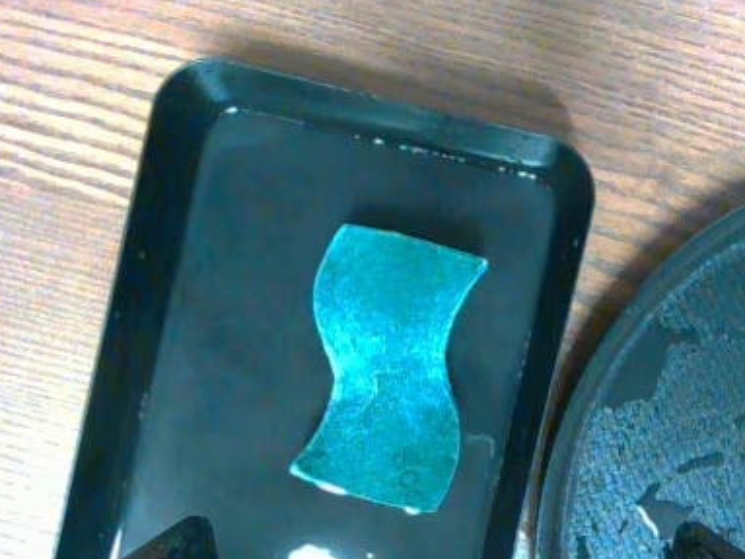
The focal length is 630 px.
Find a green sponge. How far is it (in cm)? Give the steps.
Pixel: (395, 281)
Endpoints: (367, 499), (406, 237)
Apparent size = √((406 - 367)² + (499 - 237)²) = 265 px
Physical size ≈ 11.4 cm
Depth = focal length × physical size / apparent size = 630 × 11.4 / 265 = 27.1 cm
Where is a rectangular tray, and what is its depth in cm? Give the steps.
Pixel: (284, 156)
Endpoints: (101, 340), (537, 441)
Apparent size = √((537 - 101)² + (441 - 340)²) = 448 px
Physical size ≈ 19.4 cm
Depth = focal length × physical size / apparent size = 630 × 19.4 / 448 = 27.3 cm
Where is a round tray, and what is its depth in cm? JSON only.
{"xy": [603, 517], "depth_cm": 30.6}
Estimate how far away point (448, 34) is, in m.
0.303
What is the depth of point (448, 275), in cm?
27.4
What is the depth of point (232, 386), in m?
0.300
